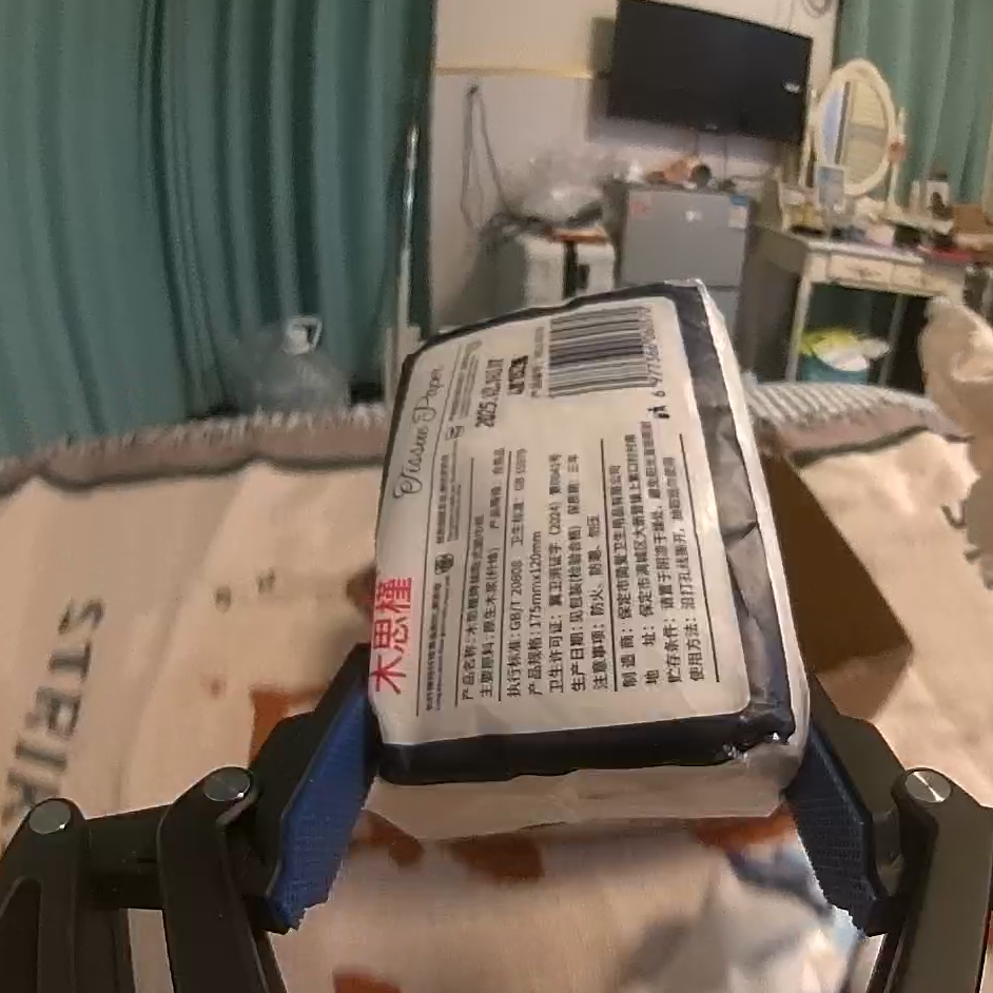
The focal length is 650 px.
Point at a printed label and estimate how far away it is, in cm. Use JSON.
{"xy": [552, 587], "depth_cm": 10.0}
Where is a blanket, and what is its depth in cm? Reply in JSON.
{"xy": [101, 648], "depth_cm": 35.1}
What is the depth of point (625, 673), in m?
0.091
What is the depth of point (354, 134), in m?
1.789
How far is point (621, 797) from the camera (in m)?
0.094
